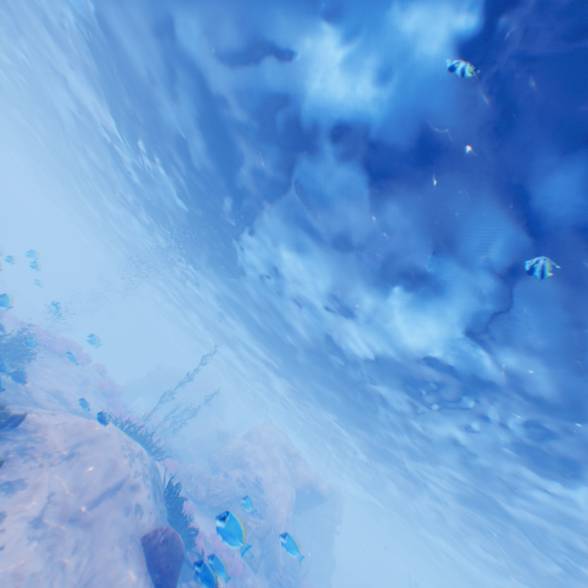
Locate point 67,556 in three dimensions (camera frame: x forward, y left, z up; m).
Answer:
(6.42, 4.94, -5.73)

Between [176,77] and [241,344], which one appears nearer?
[176,77]

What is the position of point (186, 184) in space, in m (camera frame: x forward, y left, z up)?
(16.05, 5.89, 5.99)

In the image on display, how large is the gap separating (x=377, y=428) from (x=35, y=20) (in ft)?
102

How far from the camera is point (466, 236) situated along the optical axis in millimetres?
7883

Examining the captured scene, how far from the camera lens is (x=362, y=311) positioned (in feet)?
43.1

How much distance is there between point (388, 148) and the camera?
771cm

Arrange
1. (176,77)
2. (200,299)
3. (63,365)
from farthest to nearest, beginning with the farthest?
(200,299) → (63,365) → (176,77)

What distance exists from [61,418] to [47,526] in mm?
4409

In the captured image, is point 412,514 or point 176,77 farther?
point 412,514

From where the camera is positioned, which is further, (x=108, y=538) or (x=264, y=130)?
(x=264, y=130)

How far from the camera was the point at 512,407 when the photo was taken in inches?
430

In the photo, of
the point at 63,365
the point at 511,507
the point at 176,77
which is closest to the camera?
the point at 176,77

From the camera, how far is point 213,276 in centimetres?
2266

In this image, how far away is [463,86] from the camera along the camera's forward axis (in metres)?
5.94

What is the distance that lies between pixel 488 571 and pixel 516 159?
3590cm

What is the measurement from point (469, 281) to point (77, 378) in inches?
947

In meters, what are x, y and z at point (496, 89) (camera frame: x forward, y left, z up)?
(5.65, -3.89, 3.93)

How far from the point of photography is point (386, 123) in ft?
24.1

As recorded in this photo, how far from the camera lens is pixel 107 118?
17047 millimetres

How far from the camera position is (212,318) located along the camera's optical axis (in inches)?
1233

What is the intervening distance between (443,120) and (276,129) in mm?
5253

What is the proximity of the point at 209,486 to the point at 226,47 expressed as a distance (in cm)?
2201
